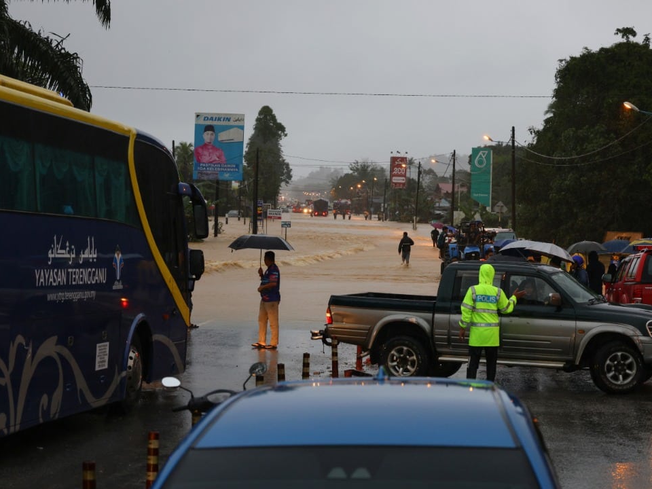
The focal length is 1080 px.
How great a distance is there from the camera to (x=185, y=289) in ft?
49.7

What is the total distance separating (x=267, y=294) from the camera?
67.6ft

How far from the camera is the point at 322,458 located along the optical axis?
3596 millimetres

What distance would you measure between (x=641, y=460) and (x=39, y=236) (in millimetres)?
6253

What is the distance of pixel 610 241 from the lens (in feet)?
145

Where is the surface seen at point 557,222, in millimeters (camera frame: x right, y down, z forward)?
(14900, -1422, 69370)

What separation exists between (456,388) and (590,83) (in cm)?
6866

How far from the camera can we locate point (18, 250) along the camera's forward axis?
32.4 ft

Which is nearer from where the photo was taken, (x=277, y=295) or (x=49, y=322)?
(x=49, y=322)

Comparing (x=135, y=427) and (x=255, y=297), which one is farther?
(x=255, y=297)

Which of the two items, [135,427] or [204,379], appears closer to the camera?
[135,427]

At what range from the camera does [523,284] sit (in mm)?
15792

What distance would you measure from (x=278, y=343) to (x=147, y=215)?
30.7ft

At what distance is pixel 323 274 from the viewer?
5253cm

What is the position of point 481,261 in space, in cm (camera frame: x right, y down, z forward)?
(235, 26, 1629)

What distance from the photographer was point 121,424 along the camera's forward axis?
12.5 meters

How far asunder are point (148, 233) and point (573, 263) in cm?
1534

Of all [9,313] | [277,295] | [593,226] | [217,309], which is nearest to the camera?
[9,313]

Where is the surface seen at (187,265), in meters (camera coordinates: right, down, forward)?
(-1.97, 0.30, 15.25)

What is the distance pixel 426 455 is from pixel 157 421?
9537mm

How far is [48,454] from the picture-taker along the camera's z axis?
35.3 feet

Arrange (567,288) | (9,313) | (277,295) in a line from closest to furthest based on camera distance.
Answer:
(9,313), (567,288), (277,295)

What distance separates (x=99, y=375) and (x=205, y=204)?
3.86 metres
